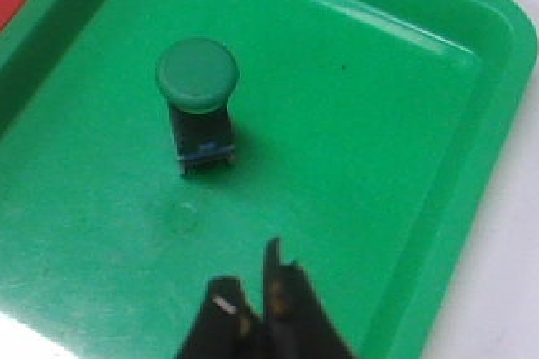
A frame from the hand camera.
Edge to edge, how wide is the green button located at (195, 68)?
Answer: Approximately 3.6 cm
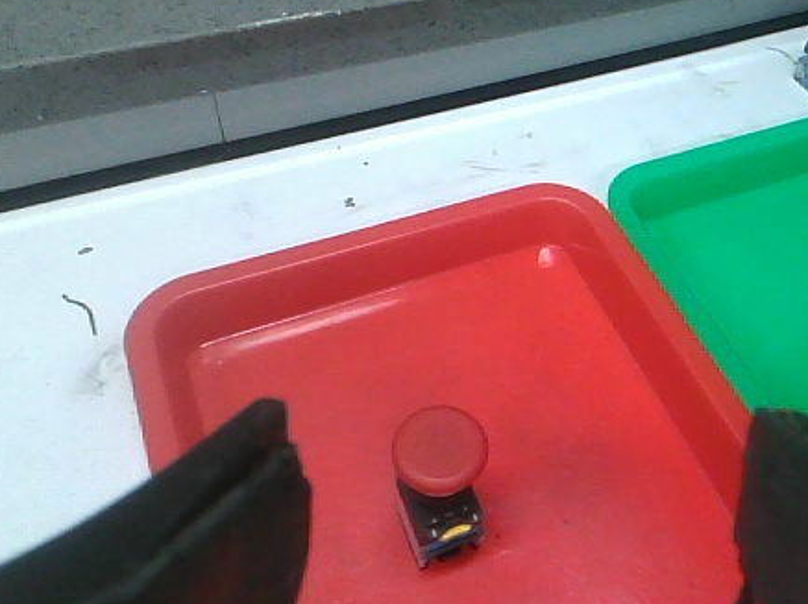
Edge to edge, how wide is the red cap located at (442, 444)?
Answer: Approximately 3.6 cm
